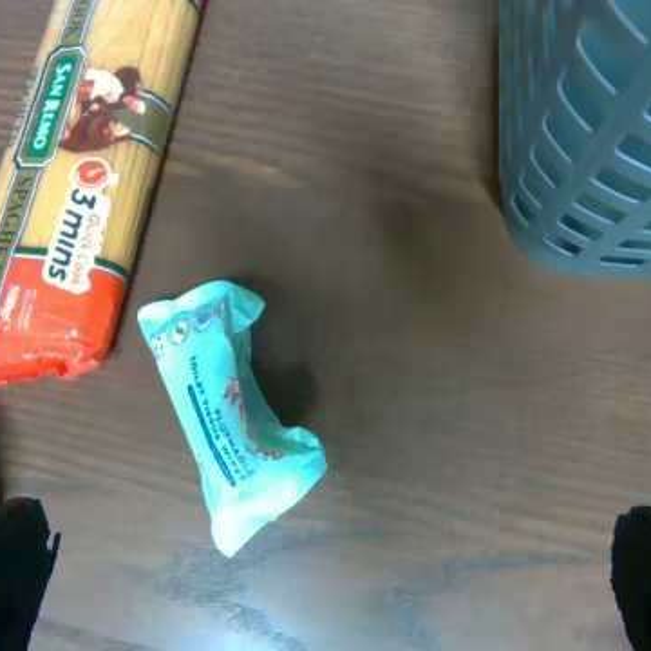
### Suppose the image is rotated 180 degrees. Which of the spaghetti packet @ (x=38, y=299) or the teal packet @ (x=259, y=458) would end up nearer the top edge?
the teal packet

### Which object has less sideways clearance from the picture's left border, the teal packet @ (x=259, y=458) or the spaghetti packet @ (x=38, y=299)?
the spaghetti packet

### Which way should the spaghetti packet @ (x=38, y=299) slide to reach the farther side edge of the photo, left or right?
right

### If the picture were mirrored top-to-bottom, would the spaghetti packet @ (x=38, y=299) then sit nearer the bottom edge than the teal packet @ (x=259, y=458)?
yes

